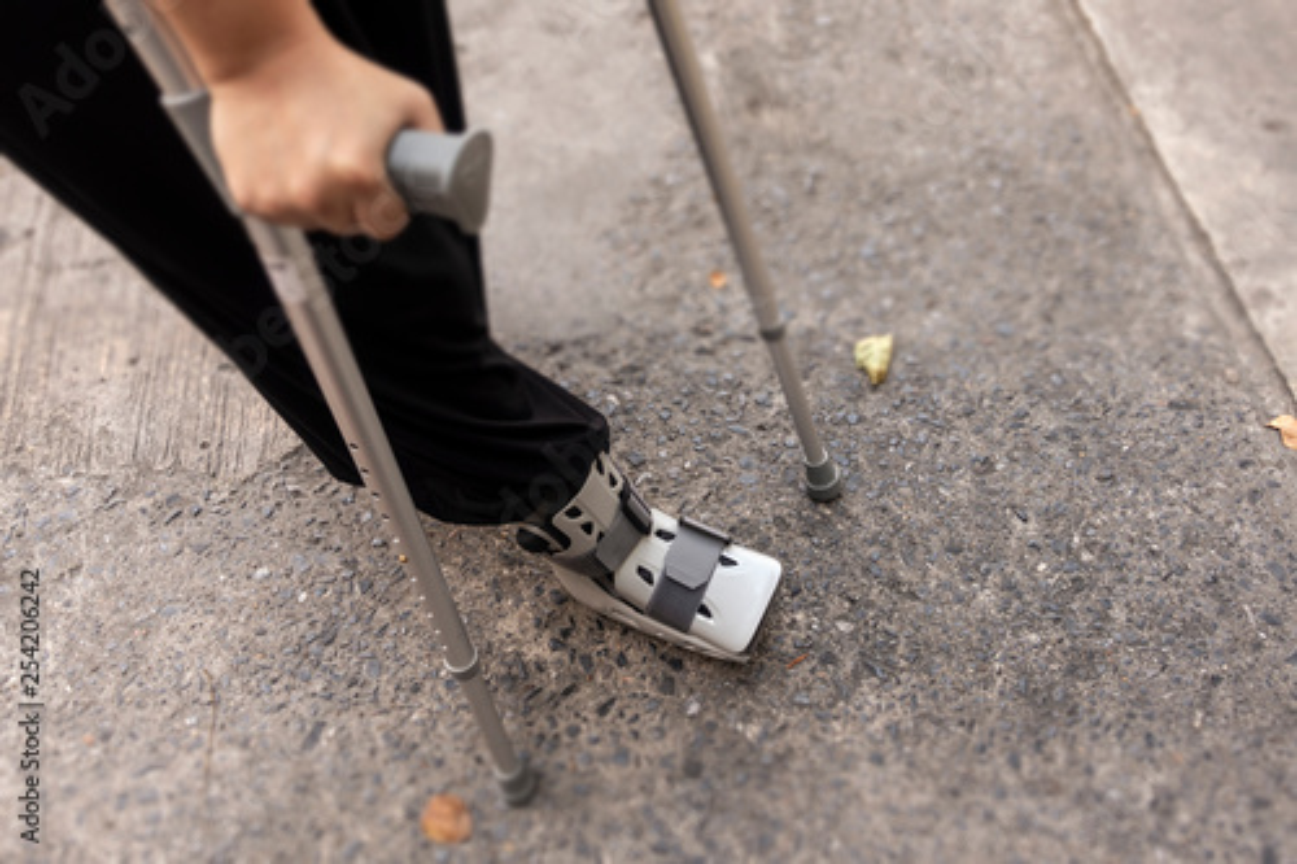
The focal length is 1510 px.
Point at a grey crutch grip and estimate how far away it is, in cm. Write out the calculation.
Pixel: (444, 175)
Endpoints: (392, 146), (488, 201)
Apparent span = √((488 - 392)² + (201 - 146)²) = 111 px
Actual span ≈ 5.4 cm
Depth = focal length · actual span / apparent span = 1510 · 5.4 / 111 = 73.5 cm
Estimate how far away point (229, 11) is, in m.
0.742
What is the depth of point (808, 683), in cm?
107.0
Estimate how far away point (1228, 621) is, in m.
1.081
